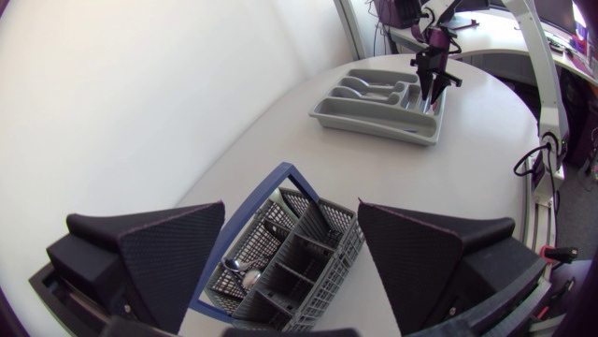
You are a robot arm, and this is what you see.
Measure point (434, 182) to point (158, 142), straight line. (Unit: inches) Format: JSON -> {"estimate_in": 30}
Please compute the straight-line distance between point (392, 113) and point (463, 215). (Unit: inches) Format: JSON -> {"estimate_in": 12}
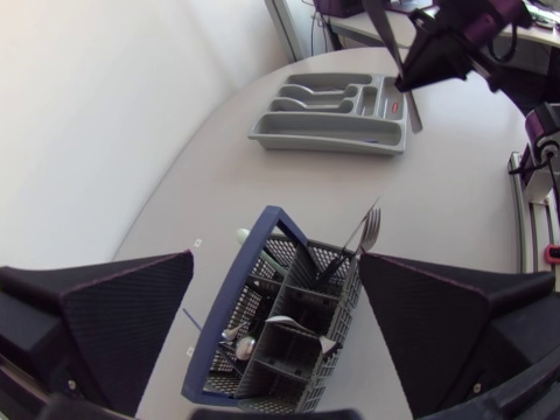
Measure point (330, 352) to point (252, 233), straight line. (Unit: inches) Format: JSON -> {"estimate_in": 6}
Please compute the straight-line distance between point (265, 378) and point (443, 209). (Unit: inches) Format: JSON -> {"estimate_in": 15}
